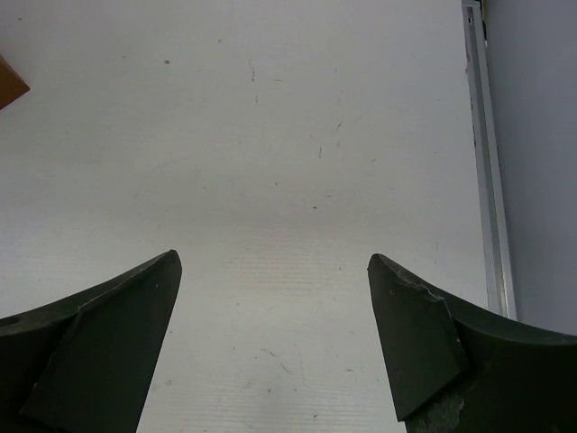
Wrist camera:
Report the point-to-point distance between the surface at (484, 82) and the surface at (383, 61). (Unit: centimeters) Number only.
13.7
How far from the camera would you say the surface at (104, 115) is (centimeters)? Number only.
42.5
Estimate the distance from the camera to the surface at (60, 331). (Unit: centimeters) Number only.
7.2
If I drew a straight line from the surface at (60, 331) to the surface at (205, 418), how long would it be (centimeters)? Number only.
31.8
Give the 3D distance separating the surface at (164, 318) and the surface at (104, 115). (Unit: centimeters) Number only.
38.1
